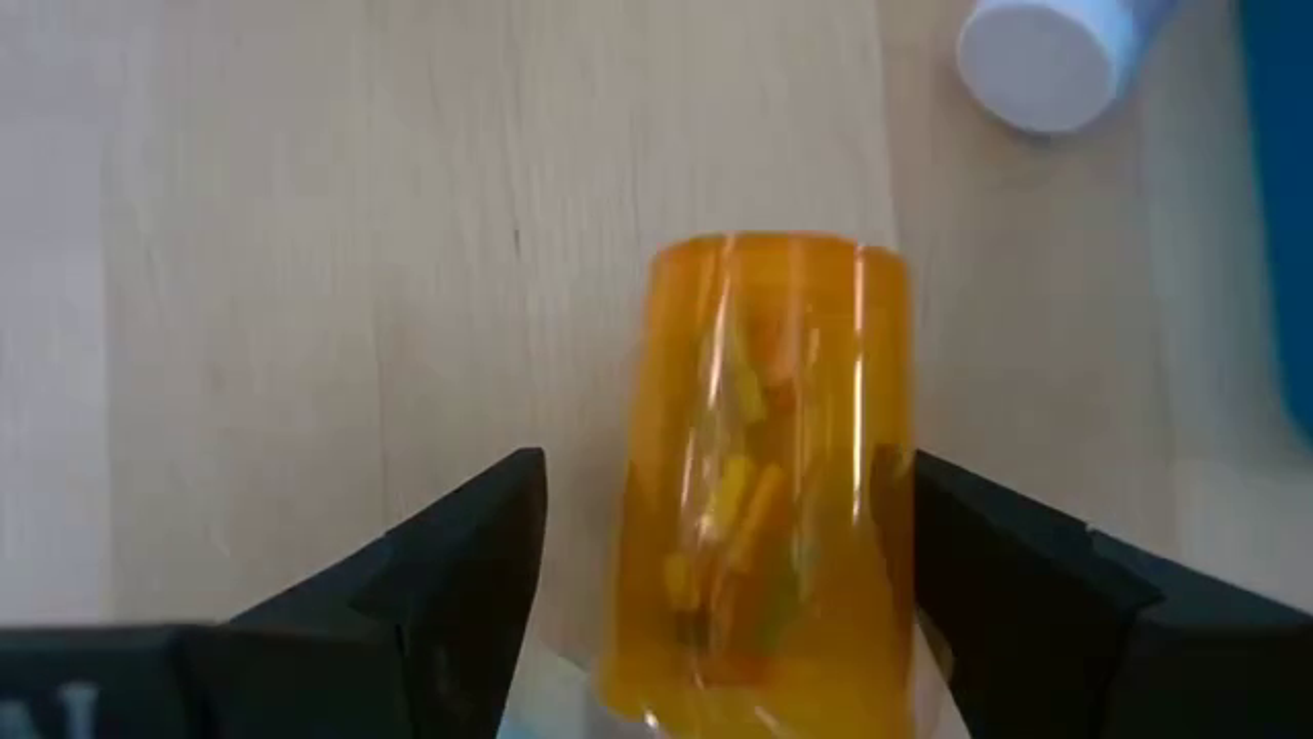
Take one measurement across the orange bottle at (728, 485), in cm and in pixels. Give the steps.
True span ≈ 4.1 cm
Edge pixels: (626, 485), (911, 485)
Span in the image = 911 - 626 = 285 px
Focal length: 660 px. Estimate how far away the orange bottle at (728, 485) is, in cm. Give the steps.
Depth = focal length × true span / span in the image = 660 × 4.1 / 285 = 9.5 cm
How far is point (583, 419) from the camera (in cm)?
11.7
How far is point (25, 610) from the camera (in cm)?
11.2
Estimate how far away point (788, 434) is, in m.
0.088
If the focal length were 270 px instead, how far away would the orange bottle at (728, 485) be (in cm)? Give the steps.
Depth = focal length × true span / span in the image = 270 × 4.1 / 285 = 3.9 cm
